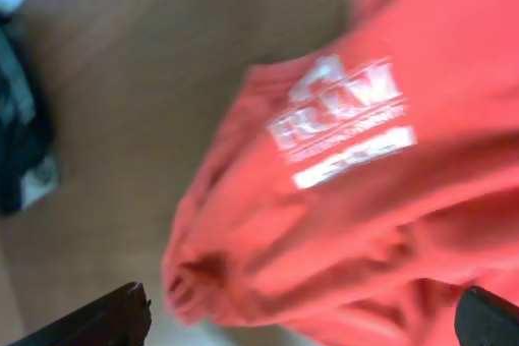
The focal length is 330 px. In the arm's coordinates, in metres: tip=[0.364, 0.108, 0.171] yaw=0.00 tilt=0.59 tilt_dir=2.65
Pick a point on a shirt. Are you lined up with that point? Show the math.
Shirt: pixel (439, 181)
Where the gripper would land: (416, 202)
Gap right in the picture ≈ 0.013 m
Gap up in the picture ≈ 0.014 m
Picture right, in the arm's axes = (cos(yaw), sin(yaw)) = (cos(0.00), sin(0.00)) = (1.000, 0.000)
Picture up, in the arm's axes = (-sin(yaw), cos(yaw)) = (0.000, 1.000)
Move = gap right · picture right + gap up · picture up = 0.013 · (1.000, 0.000) + 0.014 · (0.000, 1.000) = (0.013, 0.014) m
Target = tip + move = (0.364, 0.108) + (0.013, 0.014) = (0.377, 0.122) m
Distance to move = √(0.013² + 0.014²) = 0.019 m
Lined up (within 0.02 m)? 0.019 < 0.02, so yes
